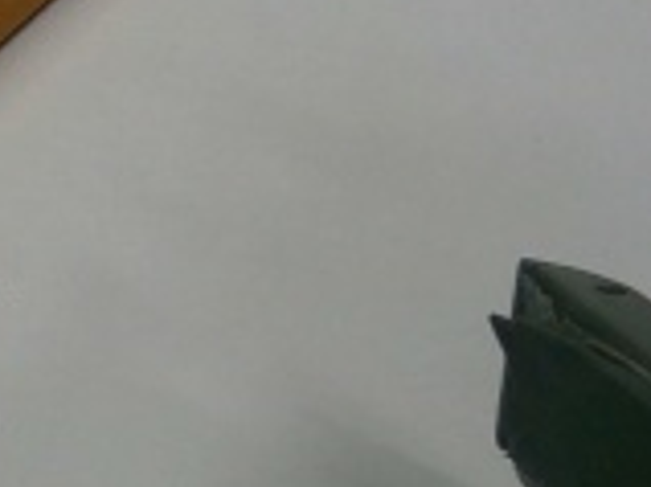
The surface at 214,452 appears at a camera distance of 13.6 centimetres.
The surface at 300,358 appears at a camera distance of 14.6 centimetres.
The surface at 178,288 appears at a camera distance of 15.4 centimetres.
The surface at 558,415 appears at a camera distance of 8.9 centimetres.
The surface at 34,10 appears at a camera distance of 19.7 centimetres.
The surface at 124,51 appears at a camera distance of 19.1 centimetres.
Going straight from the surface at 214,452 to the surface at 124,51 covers 9.6 centimetres.
